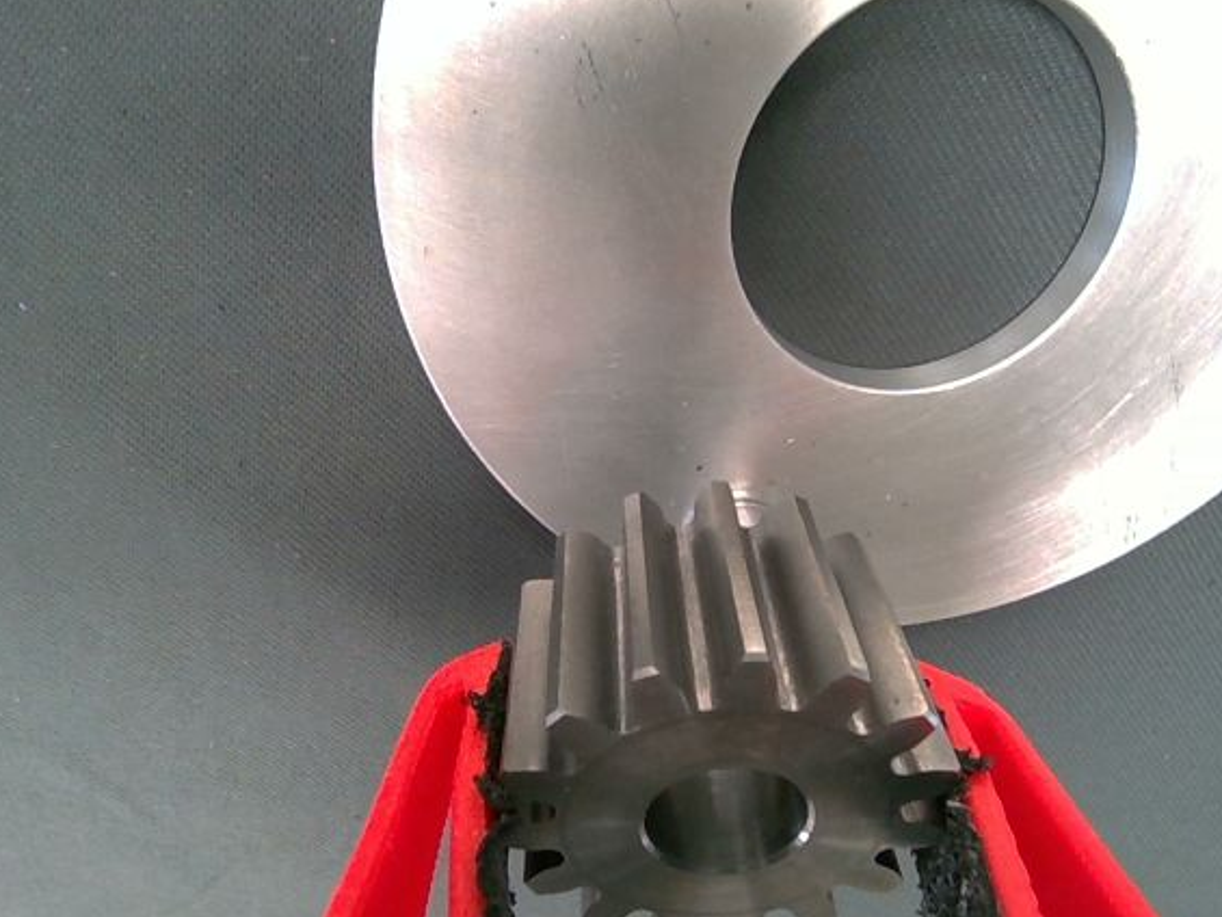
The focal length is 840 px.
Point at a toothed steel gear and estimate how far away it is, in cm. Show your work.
Location: (725, 747)
Edges: (504, 748), (921, 680)
Span in the image = √((921 − 504)² + (748 − 680)²) = 423 px
Actual span ≈ 3.7 cm
Depth = focal length × actual span / span in the image = 840 × 3.7 / 423 = 7.3 cm
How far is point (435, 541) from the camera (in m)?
0.135
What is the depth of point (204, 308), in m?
0.114
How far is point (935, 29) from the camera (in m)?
0.099
